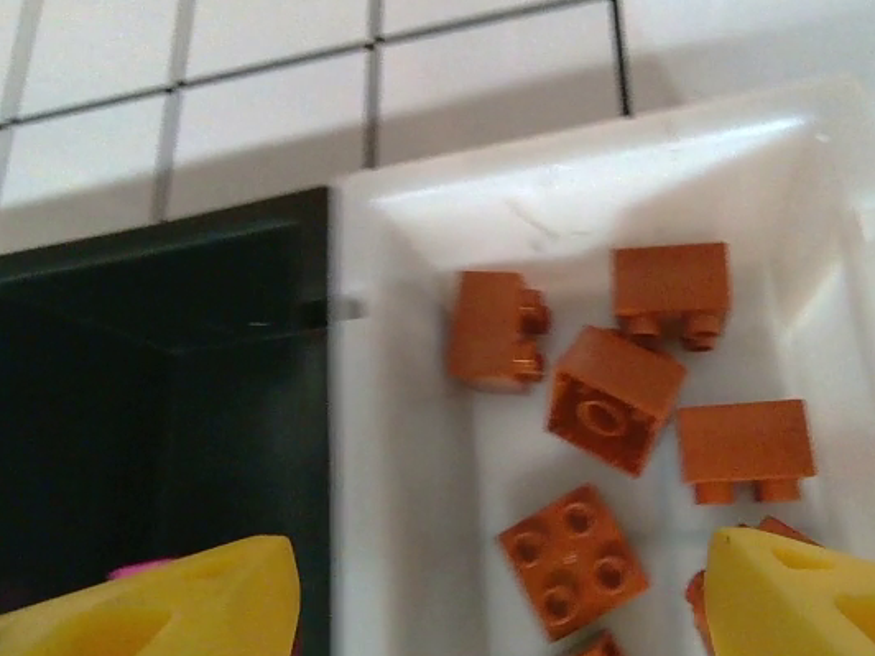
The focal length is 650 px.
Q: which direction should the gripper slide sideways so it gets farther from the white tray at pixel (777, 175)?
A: Left.
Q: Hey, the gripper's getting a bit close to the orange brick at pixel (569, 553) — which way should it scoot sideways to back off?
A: Left.
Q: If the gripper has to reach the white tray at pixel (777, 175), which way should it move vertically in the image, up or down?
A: Up.
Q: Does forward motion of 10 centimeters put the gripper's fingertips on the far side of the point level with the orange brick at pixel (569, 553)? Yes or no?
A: Yes.
